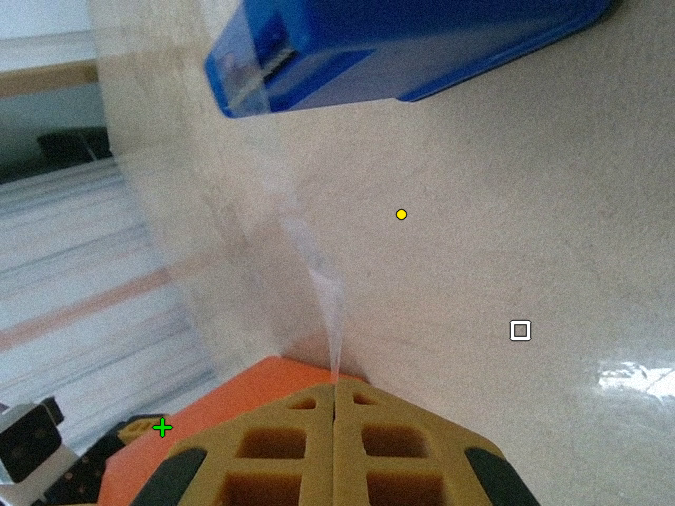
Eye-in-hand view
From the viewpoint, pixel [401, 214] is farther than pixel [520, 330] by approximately 2.7 cm.
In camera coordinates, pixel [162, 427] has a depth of 28.6 cm.
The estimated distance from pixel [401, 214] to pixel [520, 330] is 5.9 cm.
